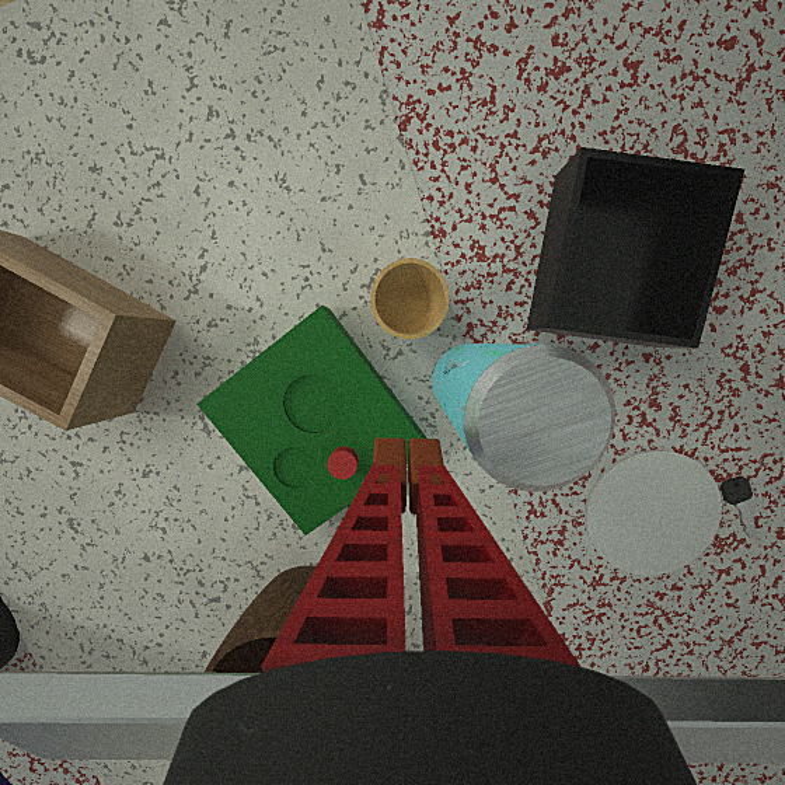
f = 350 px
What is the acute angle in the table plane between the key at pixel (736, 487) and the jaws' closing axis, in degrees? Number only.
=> 66
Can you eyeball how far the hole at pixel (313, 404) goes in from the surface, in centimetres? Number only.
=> 0.4
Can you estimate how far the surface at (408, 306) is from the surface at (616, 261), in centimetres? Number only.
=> 14.3
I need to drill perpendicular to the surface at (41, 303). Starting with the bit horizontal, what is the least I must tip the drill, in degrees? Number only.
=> 90
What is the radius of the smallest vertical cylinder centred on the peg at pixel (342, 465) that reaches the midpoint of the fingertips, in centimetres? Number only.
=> 5.9
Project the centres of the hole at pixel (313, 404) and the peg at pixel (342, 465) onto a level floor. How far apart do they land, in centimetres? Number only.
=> 4.4
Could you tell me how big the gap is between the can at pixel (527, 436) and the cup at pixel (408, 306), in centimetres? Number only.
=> 1.8
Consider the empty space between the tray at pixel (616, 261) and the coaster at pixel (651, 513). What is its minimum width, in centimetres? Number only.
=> 7.5
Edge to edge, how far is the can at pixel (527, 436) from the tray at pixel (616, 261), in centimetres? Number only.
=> 2.7
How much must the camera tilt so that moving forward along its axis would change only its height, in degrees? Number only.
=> 8
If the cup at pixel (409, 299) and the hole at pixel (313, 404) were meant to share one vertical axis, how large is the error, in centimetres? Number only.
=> 9.2
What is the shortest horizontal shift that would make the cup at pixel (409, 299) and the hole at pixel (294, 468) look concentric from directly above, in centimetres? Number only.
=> 13.5
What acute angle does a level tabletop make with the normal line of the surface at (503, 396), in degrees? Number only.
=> 90
